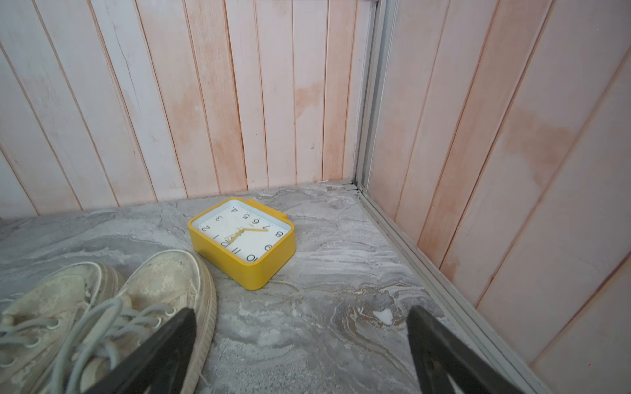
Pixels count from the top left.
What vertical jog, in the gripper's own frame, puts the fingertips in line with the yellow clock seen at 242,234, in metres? down by 0.10 metres
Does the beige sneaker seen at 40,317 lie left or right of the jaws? left
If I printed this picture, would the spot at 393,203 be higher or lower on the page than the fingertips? higher
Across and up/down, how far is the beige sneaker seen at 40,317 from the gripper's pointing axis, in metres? left by 0.24 metres and down by 0.09 metres
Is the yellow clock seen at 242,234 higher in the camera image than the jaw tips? yes
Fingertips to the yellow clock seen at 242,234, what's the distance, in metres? about 0.24 metres
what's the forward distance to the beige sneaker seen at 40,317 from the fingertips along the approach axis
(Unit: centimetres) about 7 centimetres
